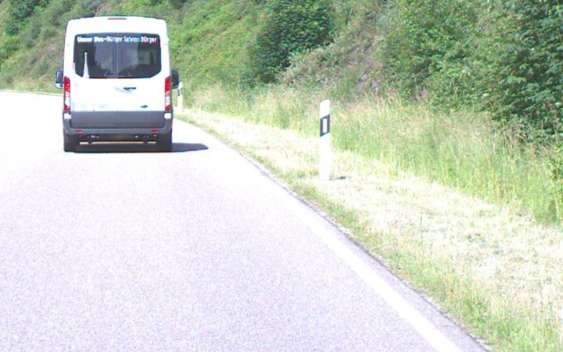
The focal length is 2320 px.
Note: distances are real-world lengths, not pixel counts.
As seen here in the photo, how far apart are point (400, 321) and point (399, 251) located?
5505 millimetres

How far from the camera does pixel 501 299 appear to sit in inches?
588

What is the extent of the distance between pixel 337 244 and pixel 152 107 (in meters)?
21.1

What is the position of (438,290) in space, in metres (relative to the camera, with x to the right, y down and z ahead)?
(1.09, 0.79, 16.20)

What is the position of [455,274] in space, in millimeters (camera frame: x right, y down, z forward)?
(1251, 705, 16810)

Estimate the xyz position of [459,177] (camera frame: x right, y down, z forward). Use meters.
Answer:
(2.27, 0.01, 29.78)

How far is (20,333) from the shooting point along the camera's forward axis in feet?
43.6

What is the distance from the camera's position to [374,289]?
52.7 ft

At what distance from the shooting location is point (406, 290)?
1612 cm

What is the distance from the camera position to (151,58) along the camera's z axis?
40999 millimetres

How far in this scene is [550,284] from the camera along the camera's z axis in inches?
628

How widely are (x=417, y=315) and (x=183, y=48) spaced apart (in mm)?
26891

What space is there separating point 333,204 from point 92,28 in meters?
15.6

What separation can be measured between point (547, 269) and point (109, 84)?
24052mm

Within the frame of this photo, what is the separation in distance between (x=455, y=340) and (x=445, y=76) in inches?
1432

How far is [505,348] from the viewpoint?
13.1 m

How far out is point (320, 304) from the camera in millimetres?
15074

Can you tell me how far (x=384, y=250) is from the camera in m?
19.5
